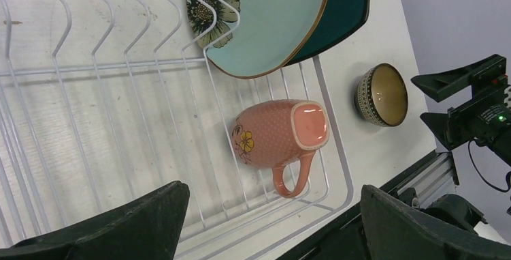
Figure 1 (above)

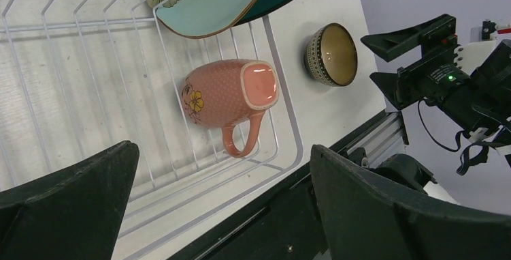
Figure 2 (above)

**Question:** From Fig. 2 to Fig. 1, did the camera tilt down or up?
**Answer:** Up.

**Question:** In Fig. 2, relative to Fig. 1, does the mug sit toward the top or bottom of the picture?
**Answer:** Top.

